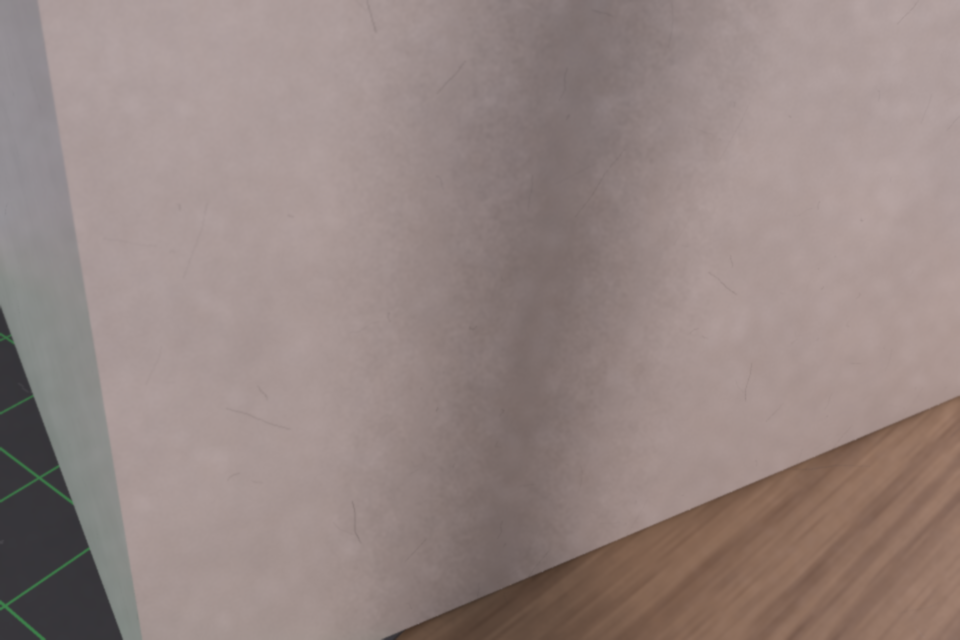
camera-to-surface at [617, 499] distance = 13.7 inches
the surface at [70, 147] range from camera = 7.2 inches
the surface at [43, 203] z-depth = 8.8 inches
